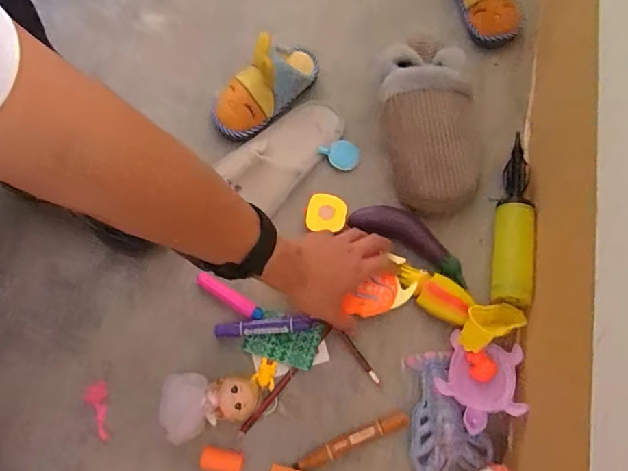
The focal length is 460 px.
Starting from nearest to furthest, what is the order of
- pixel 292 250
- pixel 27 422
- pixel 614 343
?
pixel 292 250, pixel 27 422, pixel 614 343

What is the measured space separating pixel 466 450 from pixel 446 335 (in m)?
0.121

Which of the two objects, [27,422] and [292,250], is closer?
[292,250]

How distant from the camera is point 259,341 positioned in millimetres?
540

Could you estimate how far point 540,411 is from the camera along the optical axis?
606 mm

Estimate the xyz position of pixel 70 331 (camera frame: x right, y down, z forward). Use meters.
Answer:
(-0.295, 0.116, 0.558)

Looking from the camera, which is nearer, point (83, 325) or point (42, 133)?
point (42, 133)

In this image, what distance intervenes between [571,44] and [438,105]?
24.50 inches

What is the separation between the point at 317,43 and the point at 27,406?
2.081 feet

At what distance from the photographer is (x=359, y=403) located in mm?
514

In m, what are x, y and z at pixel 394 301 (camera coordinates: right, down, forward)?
(0.093, 0.076, 0.533)

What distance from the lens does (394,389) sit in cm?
51.8

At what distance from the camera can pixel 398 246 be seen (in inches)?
22.50

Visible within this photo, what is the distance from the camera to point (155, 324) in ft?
1.827

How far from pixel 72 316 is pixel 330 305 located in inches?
12.75

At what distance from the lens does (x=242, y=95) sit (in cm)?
61.9

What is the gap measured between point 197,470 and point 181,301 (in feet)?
0.623

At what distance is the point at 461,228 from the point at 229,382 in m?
0.335

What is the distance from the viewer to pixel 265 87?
0.621 metres

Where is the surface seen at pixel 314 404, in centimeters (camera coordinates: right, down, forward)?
(0.0, 18.9, 51.7)

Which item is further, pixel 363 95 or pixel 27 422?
pixel 363 95

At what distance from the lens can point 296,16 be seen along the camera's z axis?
30.31 inches

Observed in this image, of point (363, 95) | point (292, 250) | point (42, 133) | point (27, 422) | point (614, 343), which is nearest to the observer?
point (42, 133)
